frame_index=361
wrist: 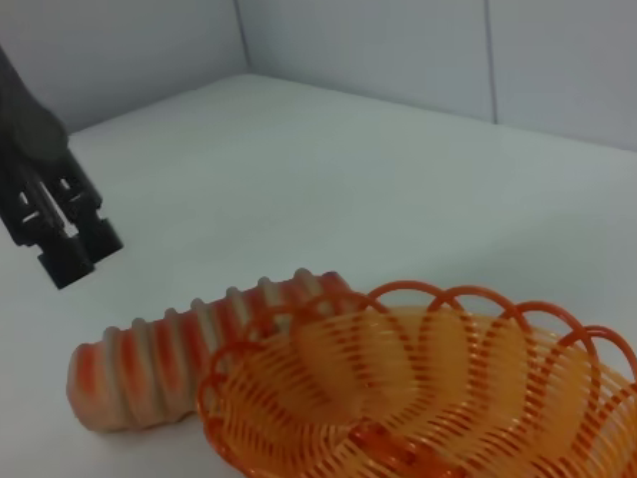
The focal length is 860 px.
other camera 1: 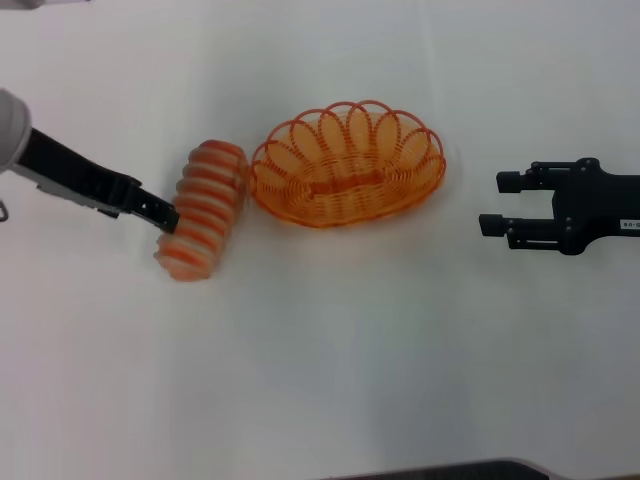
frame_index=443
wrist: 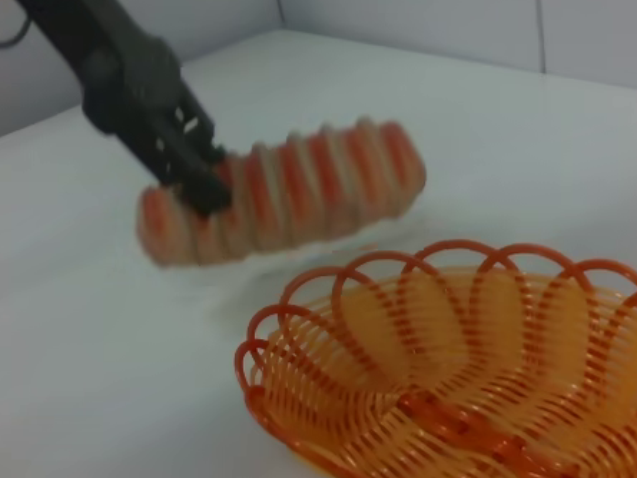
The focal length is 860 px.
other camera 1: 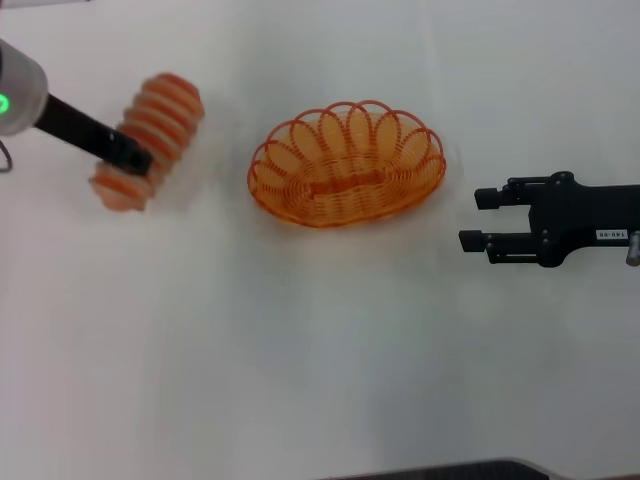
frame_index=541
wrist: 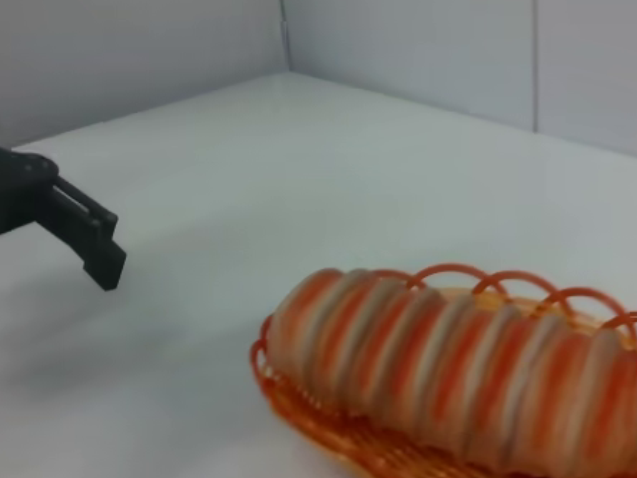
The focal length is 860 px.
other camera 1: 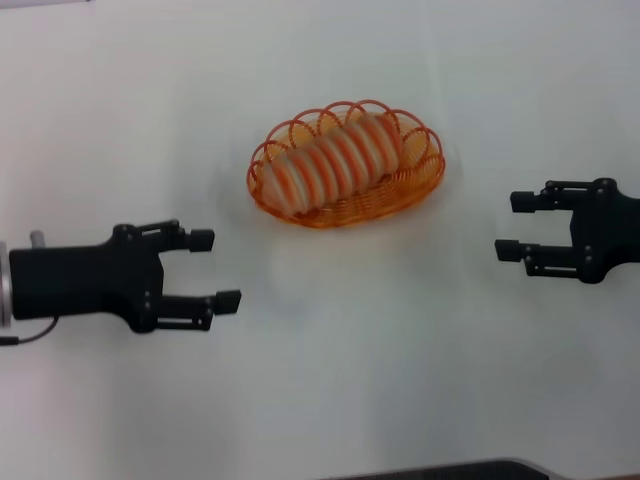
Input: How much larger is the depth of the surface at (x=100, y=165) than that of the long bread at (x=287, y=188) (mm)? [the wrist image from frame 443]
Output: ~309 mm
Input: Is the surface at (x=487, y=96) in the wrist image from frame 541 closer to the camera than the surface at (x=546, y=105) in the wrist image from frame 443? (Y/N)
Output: N
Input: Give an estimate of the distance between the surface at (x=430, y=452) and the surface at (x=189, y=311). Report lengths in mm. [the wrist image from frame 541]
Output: ~219 mm
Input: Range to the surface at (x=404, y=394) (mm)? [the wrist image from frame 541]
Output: ~333 mm
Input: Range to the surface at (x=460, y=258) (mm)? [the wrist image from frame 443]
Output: ~470 mm
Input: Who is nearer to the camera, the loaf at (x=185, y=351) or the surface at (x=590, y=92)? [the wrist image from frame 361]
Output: The loaf at (x=185, y=351)
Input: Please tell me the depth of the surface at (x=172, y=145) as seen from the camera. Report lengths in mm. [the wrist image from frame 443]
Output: ~414 mm
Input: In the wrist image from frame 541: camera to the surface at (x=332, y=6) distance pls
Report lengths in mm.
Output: ~945 mm
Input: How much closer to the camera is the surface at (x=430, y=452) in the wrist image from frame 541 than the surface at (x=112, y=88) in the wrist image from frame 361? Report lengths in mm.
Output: 634 mm
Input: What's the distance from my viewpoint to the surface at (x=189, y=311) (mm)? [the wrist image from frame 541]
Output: ~528 mm
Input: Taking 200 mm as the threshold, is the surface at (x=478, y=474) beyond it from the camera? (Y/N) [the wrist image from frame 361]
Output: Y
